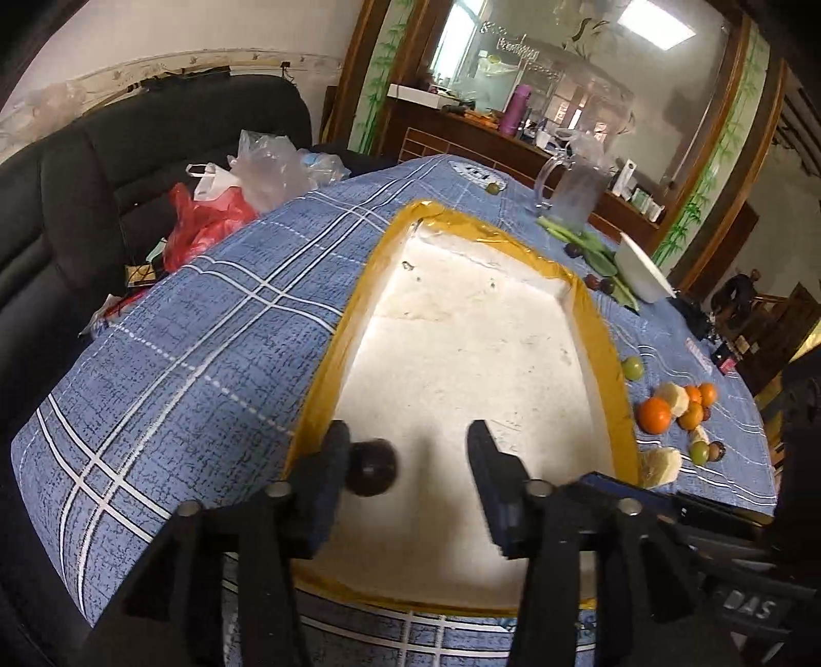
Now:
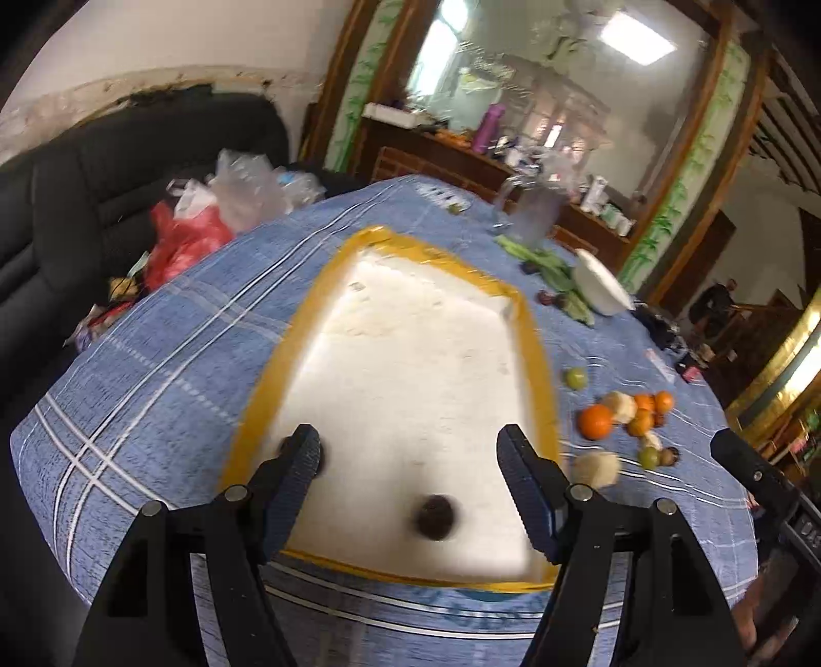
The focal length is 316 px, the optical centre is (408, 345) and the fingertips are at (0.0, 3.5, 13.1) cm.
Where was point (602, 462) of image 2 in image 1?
[669, 458]
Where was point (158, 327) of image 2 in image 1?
[178, 312]
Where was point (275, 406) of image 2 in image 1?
[333, 400]
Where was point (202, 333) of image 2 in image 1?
[233, 319]
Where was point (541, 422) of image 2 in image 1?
[615, 415]
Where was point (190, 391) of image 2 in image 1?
[220, 389]
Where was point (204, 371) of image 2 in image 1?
[237, 363]
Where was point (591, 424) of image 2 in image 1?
[652, 417]
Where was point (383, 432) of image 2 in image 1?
[450, 430]
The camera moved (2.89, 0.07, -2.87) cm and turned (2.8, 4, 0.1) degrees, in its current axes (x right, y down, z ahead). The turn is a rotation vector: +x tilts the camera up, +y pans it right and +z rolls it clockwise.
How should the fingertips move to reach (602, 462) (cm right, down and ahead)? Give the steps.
In image 1: (669, 458)
Lens distortion: too large to triangulate
Depth by eye ≈ 20.5 cm
Right of the camera ≈ 15.4 cm
Down from the camera ≈ 9.3 cm
Offset = (right, down, depth) - fingertips = (15.4, 9.3, 20.5) - (0.0, 3.5, 13.1) = (15.4, 5.8, 7.4) cm
If I closed now, would that point be between the fingertips? no
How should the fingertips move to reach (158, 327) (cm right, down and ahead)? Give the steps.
In image 1: (178, 312)
Lens distortion: too large to triangulate
Depth by eye ≈ 17.5 cm
Right of the camera ≈ -18.1 cm
Down from the camera ≈ -1.3 cm
Offset = (right, down, depth) - fingertips = (-18.1, -1.3, 17.5) - (0.0, 3.5, 13.1) = (-18.1, -4.8, 4.4) cm
If I closed now, would that point be between the fingertips? no
